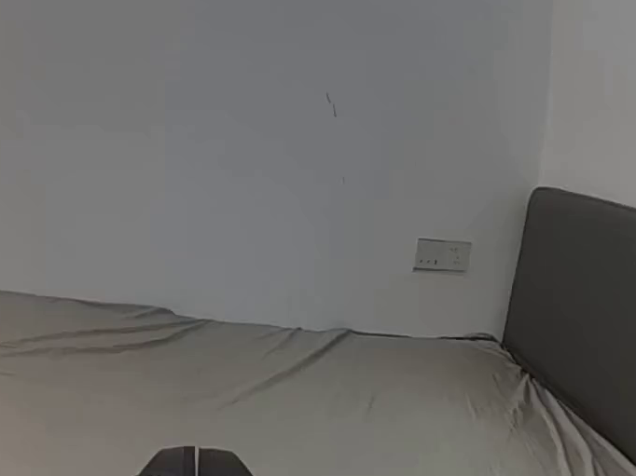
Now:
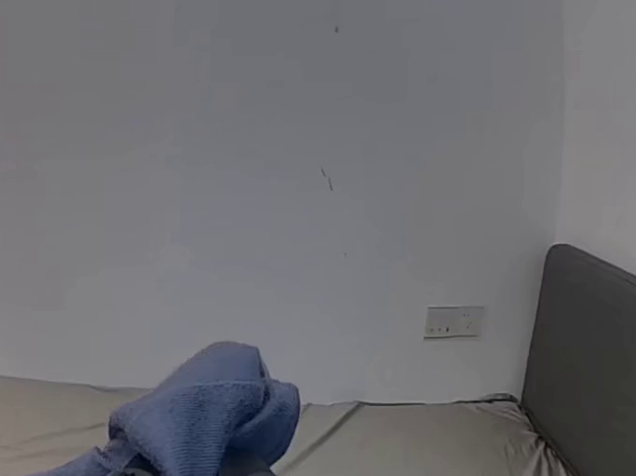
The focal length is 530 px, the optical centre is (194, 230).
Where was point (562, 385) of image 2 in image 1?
[546, 315]
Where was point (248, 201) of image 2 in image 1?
[254, 121]
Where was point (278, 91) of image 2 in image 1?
[290, 22]
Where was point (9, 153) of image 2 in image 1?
[23, 60]
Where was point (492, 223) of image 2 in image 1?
[480, 164]
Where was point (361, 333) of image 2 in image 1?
[353, 261]
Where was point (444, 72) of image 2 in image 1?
[442, 21]
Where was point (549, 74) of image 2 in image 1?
[537, 36]
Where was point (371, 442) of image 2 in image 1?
[363, 363]
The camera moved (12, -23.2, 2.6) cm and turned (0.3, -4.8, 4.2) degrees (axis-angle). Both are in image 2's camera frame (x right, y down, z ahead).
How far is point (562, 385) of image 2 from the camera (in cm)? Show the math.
Match in image 1: (546, 315)
Lens distortion: too large to triangulate
Estimated depth ≈ 110.6 cm
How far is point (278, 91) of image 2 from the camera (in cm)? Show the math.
Match in image 1: (290, 22)
Lens distortion: too large to triangulate
Estimated depth ≈ 132.9 cm
